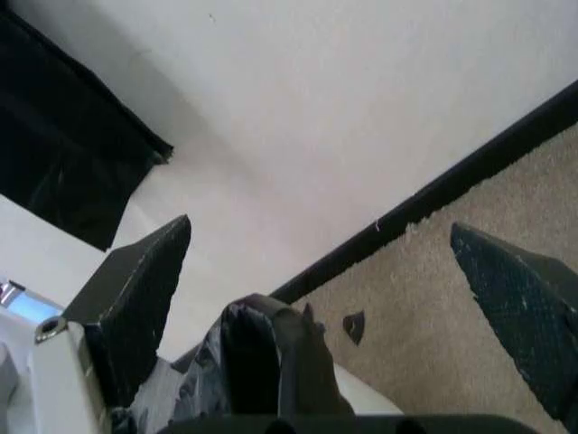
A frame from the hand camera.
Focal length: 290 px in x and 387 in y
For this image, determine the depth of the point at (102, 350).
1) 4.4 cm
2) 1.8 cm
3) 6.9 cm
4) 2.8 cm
3

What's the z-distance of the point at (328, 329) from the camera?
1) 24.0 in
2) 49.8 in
1

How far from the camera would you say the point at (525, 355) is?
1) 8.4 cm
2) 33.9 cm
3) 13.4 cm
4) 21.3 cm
1

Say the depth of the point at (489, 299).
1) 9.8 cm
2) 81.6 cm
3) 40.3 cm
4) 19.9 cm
1

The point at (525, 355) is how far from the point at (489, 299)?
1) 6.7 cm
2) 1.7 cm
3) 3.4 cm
2

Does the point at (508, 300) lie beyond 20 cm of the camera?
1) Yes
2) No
2

